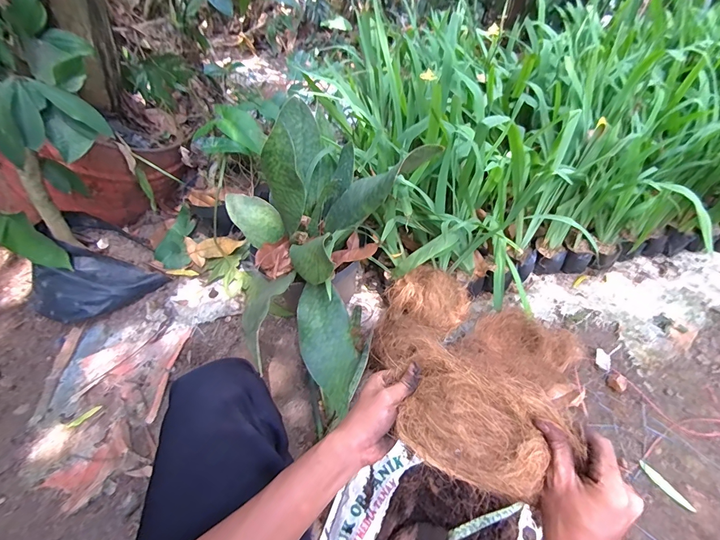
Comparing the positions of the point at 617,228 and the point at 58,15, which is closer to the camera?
the point at 58,15

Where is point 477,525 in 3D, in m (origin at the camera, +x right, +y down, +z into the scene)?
(0.193, 0.420, 0.605)

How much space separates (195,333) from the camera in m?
0.931

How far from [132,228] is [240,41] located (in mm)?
1753

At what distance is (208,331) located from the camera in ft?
3.078

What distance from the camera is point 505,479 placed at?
36.3 cm

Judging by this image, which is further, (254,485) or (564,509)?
(254,485)

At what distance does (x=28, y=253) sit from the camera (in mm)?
887

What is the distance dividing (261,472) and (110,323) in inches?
30.59

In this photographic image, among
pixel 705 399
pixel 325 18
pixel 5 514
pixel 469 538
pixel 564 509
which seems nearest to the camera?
pixel 564 509

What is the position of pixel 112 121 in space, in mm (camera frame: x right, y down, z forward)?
(-683, -411, 1016)

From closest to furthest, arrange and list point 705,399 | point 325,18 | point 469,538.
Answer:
point 469,538, point 705,399, point 325,18

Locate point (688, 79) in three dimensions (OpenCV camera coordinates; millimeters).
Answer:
(853, -496, 956)

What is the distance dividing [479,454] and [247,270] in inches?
33.16

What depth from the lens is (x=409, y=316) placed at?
0.835 m

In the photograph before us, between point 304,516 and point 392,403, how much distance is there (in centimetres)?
14.5

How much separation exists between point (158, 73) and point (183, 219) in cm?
38.5

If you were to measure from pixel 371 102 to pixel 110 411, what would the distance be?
39.88 inches

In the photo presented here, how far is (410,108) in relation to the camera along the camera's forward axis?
0.986m

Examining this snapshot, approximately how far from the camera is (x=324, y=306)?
0.703 metres

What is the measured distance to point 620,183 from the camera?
2.764 ft

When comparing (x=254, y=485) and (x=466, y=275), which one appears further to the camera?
(x=466, y=275)

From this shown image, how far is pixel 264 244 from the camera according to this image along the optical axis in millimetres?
798
